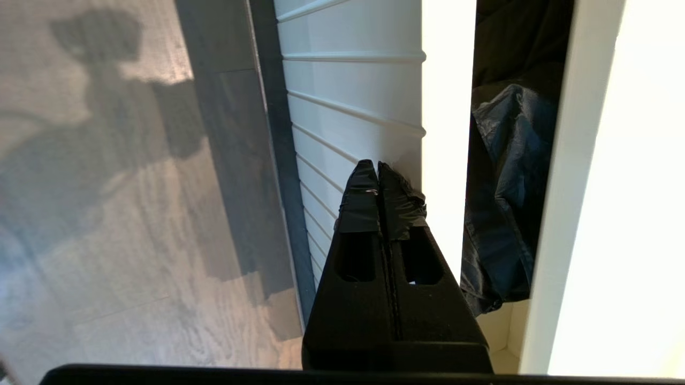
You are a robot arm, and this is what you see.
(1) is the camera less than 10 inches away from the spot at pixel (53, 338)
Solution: no
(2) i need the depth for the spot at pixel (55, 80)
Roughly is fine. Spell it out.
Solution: fifteen inches
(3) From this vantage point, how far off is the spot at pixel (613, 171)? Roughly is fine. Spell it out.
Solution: six inches
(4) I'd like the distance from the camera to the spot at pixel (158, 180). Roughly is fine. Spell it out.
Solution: eighteen inches
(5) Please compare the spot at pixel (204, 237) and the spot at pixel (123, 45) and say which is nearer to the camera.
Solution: the spot at pixel (123, 45)
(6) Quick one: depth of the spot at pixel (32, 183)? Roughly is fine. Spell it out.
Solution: sixteen inches
